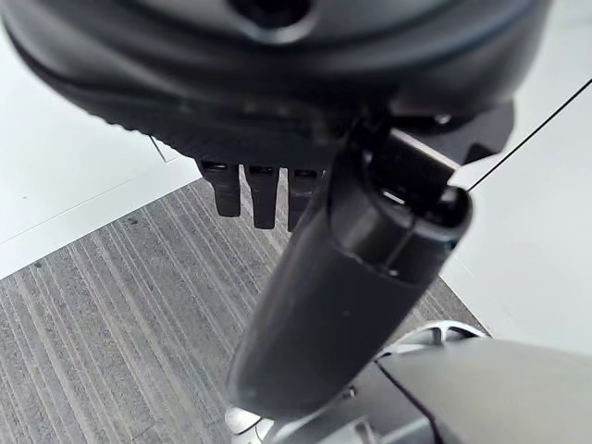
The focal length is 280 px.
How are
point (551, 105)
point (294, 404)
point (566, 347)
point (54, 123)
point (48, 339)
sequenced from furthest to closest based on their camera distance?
point (48, 339), point (566, 347), point (54, 123), point (551, 105), point (294, 404)

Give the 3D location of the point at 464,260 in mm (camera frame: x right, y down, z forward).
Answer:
(331, 61, 595)

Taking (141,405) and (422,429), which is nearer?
(422,429)

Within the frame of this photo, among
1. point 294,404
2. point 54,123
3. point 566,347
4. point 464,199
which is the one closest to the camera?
point 464,199

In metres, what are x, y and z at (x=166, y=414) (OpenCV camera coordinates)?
(-0.267, 0.344, 0.529)

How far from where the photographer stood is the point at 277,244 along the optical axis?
0.675 meters

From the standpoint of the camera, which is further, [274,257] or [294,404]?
[274,257]

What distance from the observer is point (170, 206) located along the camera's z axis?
68.7 centimetres

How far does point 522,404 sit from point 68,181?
66.4cm

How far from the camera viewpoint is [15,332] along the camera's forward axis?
55.4 cm

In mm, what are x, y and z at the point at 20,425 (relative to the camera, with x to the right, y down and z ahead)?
(-526, 356, 497)

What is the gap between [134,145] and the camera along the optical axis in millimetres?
532

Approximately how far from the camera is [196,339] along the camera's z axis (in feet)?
1.908

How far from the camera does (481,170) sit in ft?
1.440

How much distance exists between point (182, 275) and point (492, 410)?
0.654 m

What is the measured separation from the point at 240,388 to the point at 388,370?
4.8 cm

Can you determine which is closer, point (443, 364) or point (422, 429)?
point (422, 429)

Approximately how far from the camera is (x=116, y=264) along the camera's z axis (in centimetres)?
62.4

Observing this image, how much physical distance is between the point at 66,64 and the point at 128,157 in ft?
1.939

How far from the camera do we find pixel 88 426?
0.509 meters

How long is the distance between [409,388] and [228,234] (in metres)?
0.632

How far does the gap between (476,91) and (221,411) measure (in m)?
0.639

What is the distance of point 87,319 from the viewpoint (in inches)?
22.71
